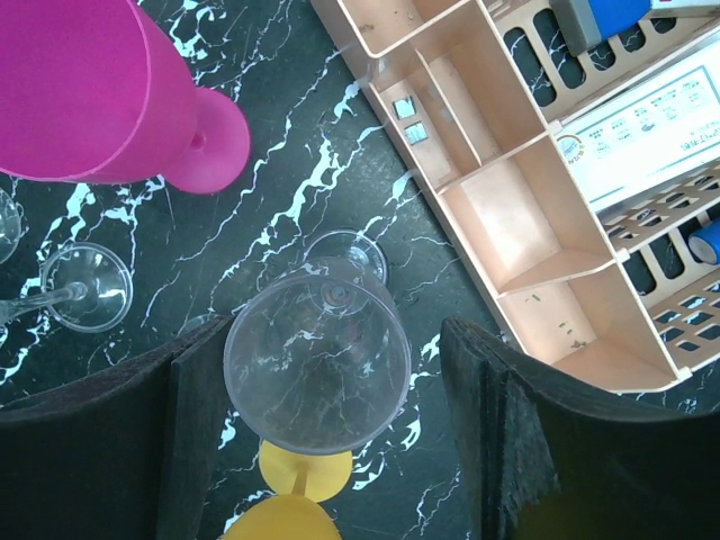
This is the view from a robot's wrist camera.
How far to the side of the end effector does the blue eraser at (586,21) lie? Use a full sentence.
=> The left/right displacement of the blue eraser at (586,21) relative to the tool tip is 6.2 in right.
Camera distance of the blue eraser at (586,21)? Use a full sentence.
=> The distance from the camera to the blue eraser at (586,21) is 11.1 in.
